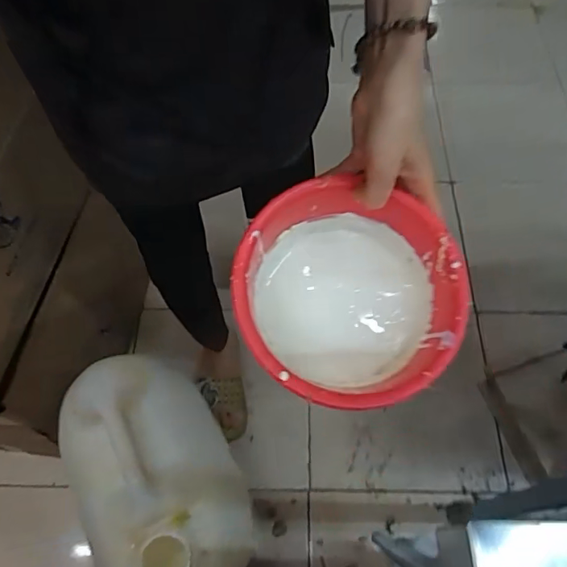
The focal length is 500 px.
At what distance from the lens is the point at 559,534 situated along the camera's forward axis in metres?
0.302

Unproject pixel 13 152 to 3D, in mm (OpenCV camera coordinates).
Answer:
(-357, -173, 664)

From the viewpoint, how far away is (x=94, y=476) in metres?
0.634

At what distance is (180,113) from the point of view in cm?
54.8

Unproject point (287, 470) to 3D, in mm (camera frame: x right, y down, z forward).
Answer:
(9, 386, 1036)

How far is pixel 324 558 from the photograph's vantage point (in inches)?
38.05

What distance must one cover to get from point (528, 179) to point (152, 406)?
4.677ft

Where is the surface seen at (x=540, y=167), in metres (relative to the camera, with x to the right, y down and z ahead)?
(0.812, -0.366, 1.592)

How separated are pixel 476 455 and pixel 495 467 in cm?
4.2

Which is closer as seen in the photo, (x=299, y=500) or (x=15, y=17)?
(x=15, y=17)

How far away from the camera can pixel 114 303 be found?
102.2 cm

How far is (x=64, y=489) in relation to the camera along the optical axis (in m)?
1.021

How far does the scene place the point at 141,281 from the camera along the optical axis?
3.745 feet

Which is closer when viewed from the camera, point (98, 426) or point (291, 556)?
point (98, 426)

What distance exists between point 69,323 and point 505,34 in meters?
1.750

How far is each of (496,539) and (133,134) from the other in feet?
1.602

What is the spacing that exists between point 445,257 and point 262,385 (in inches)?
29.04

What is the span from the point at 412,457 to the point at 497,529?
794mm

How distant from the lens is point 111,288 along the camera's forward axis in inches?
39.60

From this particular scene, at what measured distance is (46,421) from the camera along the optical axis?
2.651 feet

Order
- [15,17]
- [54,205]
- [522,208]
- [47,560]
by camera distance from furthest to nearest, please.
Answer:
[522,208] > [47,560] > [54,205] > [15,17]

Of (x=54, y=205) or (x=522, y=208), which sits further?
(x=522, y=208)

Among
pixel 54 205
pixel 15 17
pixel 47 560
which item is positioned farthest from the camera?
pixel 47 560
